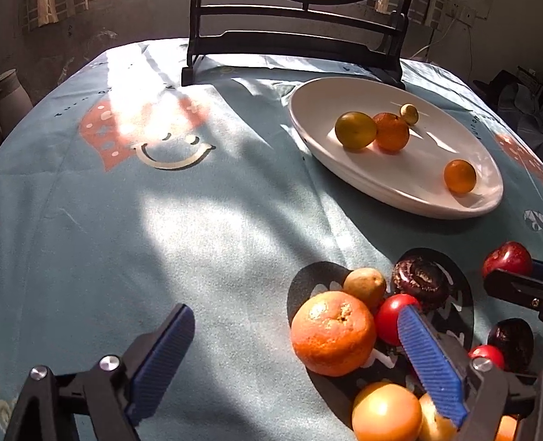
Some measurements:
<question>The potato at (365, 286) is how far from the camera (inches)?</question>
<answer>6.2 inches.</answer>
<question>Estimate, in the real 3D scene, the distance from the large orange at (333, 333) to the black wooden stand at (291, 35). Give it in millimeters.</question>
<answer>Estimated: 447 millimeters.</answer>
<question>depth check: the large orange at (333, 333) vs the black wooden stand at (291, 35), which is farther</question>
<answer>the black wooden stand</answer>
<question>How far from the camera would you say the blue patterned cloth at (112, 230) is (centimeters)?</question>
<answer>About 18.5 centimeters.</answer>
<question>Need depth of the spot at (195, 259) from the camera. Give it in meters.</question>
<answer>0.179 meters or so.</answer>
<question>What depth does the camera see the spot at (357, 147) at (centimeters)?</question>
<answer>Roughly 26.0 centimeters.</answer>
